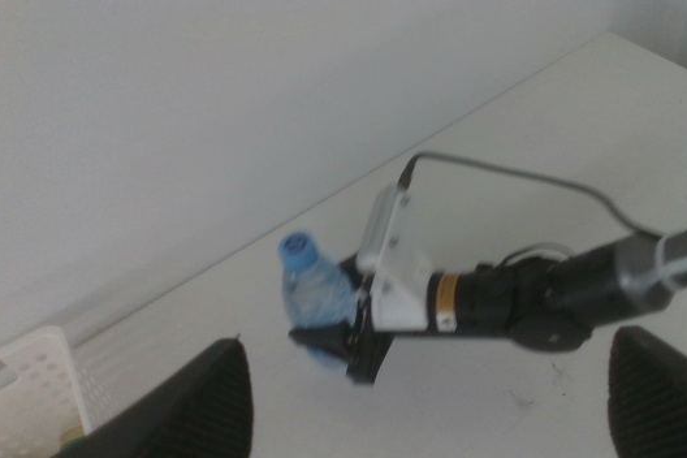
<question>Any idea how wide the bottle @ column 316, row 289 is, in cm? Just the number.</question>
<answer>5.3</answer>
